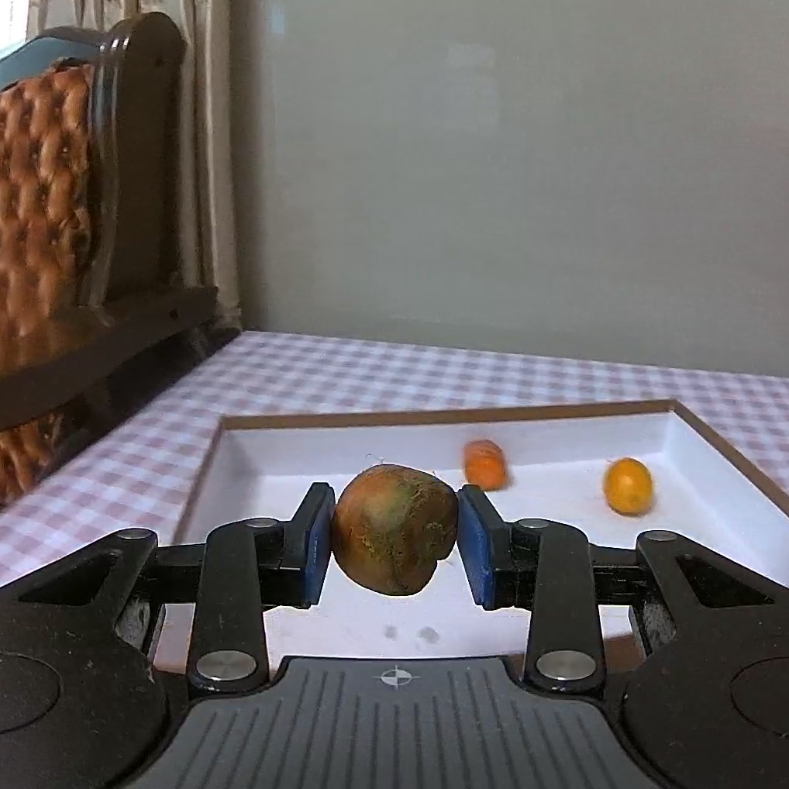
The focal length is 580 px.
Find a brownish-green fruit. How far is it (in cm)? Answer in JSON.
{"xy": [395, 529], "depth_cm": 13.1}
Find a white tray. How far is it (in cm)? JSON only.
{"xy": [746, 490], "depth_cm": 30.5}
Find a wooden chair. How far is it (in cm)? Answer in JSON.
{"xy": [10, 196], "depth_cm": 55.0}
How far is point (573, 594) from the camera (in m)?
0.077
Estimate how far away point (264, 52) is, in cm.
62.8
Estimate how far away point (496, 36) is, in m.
0.559
